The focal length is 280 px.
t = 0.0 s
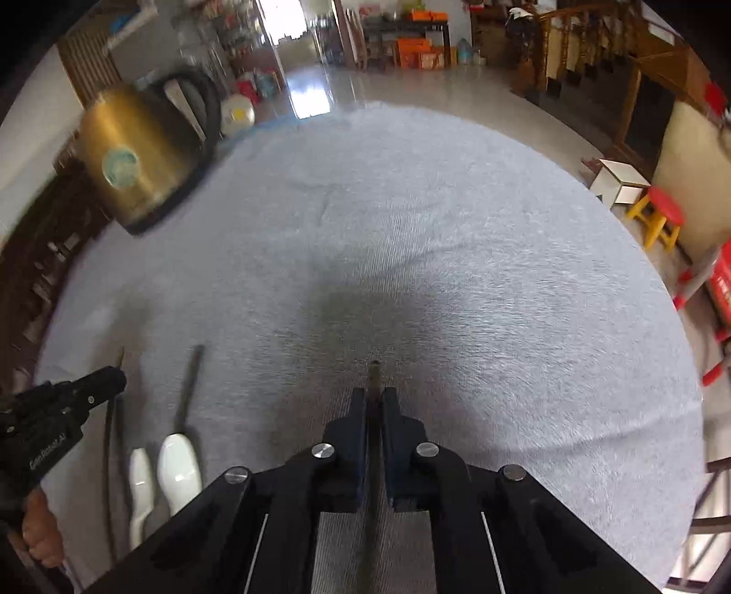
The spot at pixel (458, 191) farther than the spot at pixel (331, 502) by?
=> 13.9 cm behind.
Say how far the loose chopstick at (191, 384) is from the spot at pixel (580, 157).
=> About 210.9 cm apart.
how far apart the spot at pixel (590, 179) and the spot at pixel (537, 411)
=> Looks like 173.6 cm.
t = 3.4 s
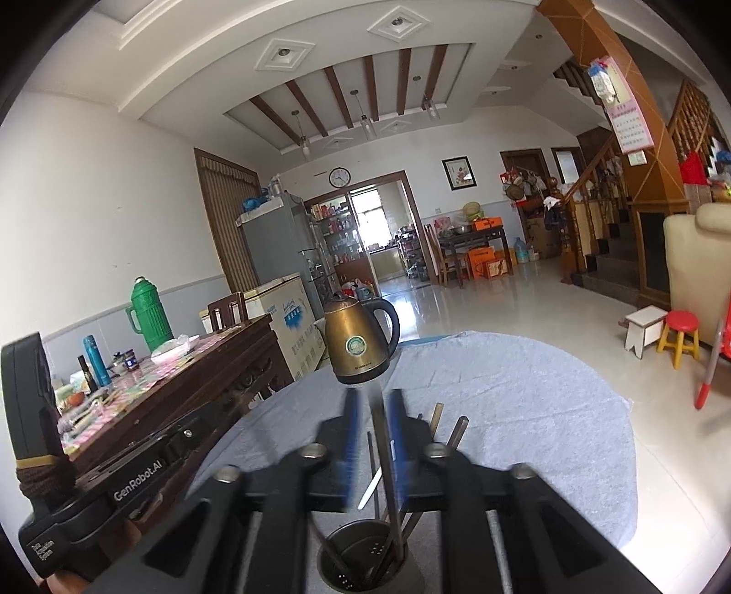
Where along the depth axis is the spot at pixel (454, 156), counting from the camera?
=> About 413.4 cm.
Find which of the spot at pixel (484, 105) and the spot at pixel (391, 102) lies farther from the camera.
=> I think the spot at pixel (484, 105).
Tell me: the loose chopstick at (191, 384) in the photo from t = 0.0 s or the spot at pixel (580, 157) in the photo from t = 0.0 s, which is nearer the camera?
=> Closer: the loose chopstick at (191, 384) in the photo from t = 0.0 s
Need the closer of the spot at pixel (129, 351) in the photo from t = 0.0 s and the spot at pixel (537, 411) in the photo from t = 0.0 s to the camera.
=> The spot at pixel (537, 411) in the photo from t = 0.0 s is closer.
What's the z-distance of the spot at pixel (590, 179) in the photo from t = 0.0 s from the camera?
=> It's about 107.6 cm away.
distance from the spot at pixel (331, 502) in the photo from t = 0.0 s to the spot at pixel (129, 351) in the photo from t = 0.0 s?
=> My estimate is 23.9 cm.
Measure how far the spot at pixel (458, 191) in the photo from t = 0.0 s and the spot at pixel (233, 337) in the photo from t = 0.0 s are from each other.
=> roughly 20.3 cm
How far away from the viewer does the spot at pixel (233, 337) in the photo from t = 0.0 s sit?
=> Close to 17.0 cm.
